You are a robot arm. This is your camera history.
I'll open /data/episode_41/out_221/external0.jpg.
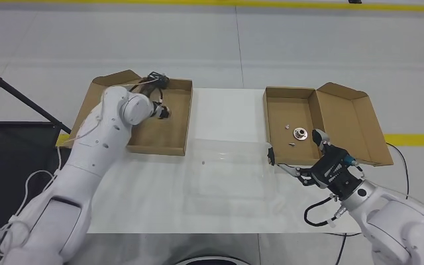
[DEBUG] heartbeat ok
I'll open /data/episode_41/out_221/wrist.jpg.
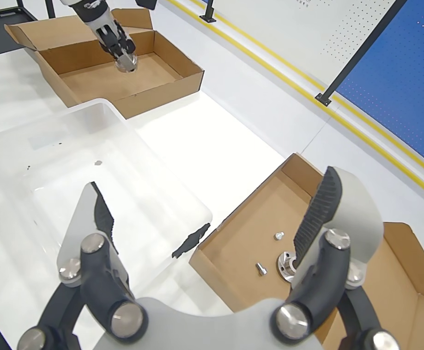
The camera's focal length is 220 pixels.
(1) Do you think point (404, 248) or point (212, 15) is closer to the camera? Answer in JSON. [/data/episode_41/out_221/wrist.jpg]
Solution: {"value": "point (404, 248)"}
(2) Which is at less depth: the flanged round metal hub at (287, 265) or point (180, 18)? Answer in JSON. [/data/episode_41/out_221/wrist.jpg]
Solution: {"value": "flanged round metal hub at (287, 265)"}
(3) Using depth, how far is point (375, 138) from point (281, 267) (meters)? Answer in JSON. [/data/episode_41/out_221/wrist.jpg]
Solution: {"value_m": 1.88}
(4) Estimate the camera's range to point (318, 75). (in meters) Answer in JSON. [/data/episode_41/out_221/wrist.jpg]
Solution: {"value_m": 1.82}
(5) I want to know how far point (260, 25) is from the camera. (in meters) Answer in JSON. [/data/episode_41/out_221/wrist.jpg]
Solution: {"value_m": 1.90}
